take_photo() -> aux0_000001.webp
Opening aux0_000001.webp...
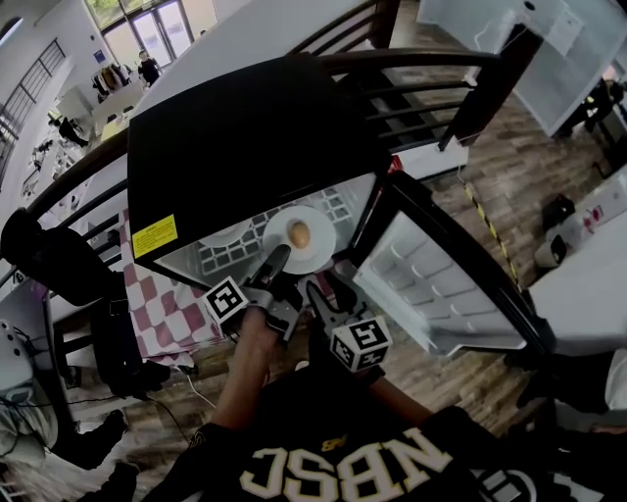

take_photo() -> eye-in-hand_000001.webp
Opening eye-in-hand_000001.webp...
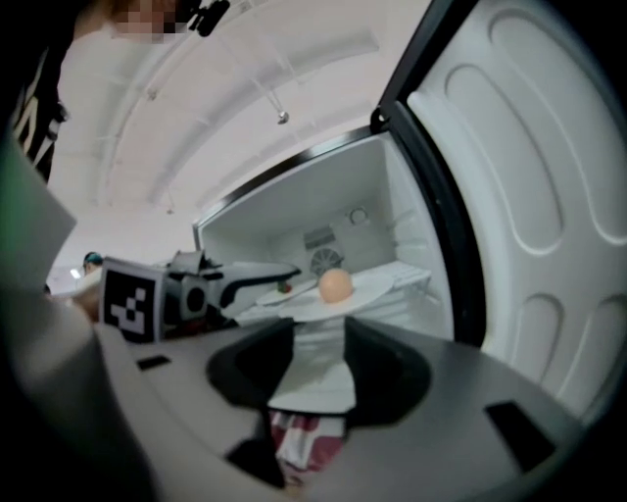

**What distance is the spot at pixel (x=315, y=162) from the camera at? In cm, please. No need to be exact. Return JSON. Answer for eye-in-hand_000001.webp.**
{"answer_cm": 19}

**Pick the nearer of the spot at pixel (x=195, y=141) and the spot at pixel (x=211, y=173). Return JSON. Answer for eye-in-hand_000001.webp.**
{"answer": "spot at pixel (x=195, y=141)"}

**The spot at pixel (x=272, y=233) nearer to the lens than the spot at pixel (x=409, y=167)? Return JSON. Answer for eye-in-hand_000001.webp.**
{"answer": false}

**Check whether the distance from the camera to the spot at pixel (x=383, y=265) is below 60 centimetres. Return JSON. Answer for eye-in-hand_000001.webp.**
{"answer": true}

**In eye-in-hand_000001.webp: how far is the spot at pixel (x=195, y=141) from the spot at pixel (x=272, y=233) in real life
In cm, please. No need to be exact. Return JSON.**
{"answer_cm": 295}

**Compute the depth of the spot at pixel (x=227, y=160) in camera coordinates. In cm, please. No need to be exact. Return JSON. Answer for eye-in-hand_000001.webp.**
{"answer_cm": 245}

